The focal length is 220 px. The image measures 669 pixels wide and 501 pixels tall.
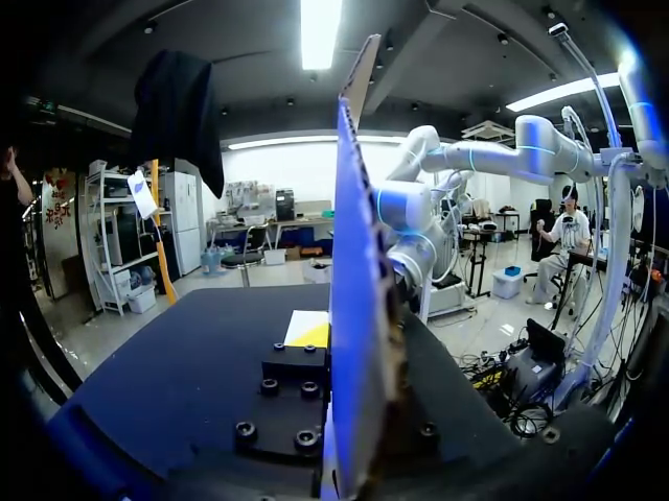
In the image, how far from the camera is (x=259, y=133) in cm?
409.3

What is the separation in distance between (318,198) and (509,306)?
413.8cm

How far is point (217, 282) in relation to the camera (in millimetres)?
3109

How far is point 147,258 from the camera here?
233.5cm

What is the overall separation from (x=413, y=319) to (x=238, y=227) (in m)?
4.290

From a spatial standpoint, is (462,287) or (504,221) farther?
(504,221)

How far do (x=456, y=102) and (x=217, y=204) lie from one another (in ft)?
19.079

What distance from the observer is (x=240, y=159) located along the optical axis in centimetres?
450.5

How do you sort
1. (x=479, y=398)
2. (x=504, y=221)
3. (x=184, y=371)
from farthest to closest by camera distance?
(x=504, y=221), (x=184, y=371), (x=479, y=398)

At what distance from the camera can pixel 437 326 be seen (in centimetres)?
164.1

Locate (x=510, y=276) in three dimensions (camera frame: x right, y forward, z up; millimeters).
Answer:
(1936, 1876, -345)

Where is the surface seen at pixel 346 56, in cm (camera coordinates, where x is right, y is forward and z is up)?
(14.9, 237.5, 278.7)

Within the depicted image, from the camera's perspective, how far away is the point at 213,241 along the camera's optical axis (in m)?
4.244

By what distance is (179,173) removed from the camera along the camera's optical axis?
10.456ft

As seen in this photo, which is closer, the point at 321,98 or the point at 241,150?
the point at 321,98

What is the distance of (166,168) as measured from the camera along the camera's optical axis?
320.0cm

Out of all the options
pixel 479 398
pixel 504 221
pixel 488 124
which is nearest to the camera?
pixel 479 398

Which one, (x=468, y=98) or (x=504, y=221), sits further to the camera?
(x=504, y=221)

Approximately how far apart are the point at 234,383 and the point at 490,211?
631.3 cm

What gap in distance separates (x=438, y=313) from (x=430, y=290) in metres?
0.323

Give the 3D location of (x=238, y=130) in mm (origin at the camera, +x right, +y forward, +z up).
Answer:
(-2136, 4035, 2506)

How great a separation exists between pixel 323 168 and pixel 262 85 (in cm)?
229.6

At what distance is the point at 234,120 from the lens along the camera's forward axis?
396.5cm
